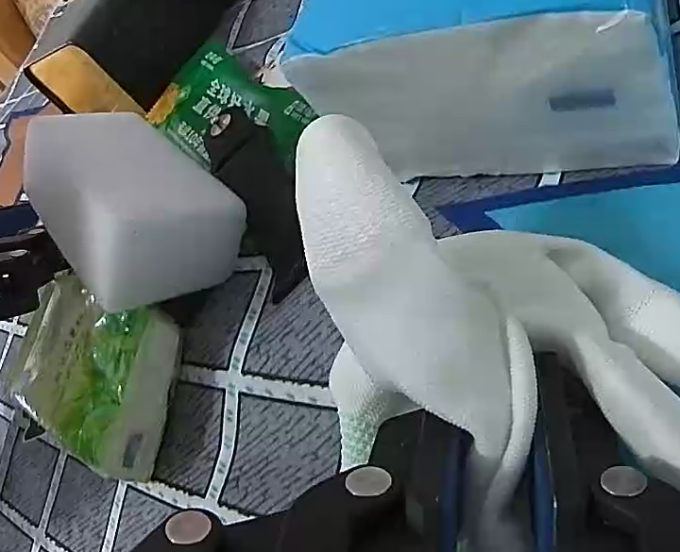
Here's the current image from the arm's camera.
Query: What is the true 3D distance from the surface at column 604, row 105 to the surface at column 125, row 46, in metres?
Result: about 0.227 m
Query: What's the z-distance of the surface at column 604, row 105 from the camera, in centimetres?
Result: about 11.4 cm
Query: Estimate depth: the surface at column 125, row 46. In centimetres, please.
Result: about 25.3 cm
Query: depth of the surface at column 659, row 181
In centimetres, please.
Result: about 12.3 cm
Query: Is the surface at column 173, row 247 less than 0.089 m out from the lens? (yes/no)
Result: no
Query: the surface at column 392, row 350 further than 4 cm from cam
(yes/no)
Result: yes
